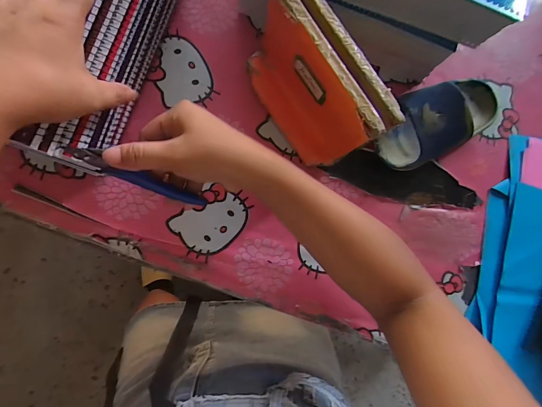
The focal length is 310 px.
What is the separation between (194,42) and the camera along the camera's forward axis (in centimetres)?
36.1

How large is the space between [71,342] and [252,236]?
1.128 metres

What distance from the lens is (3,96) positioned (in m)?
0.181

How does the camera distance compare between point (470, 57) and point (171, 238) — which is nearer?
point (171, 238)

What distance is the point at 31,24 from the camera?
19.7 centimetres

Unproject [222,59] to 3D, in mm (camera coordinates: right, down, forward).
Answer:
(-57, -169, 362)

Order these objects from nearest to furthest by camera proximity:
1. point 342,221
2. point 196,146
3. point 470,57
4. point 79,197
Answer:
point 196,146, point 342,221, point 79,197, point 470,57

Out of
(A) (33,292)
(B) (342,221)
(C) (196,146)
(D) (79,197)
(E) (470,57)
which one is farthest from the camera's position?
(A) (33,292)

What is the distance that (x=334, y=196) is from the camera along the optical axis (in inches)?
10.60

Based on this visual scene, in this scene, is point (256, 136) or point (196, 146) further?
point (256, 136)

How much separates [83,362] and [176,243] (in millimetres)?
1103

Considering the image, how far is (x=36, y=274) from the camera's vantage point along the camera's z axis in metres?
1.075

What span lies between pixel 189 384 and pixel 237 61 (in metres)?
0.380

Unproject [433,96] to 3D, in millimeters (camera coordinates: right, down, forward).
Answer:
(185, -122, 349)

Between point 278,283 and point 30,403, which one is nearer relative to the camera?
point 278,283

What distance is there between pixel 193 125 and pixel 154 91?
14.1 centimetres

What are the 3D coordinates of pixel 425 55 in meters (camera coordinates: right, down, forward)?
(0.185, -0.177, 0.368)

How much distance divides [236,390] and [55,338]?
1.091 m

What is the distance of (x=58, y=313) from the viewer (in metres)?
1.095

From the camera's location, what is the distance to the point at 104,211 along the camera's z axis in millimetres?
332

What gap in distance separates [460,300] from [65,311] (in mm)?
1234

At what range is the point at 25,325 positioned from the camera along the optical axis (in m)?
1.089

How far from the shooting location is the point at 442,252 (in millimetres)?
386
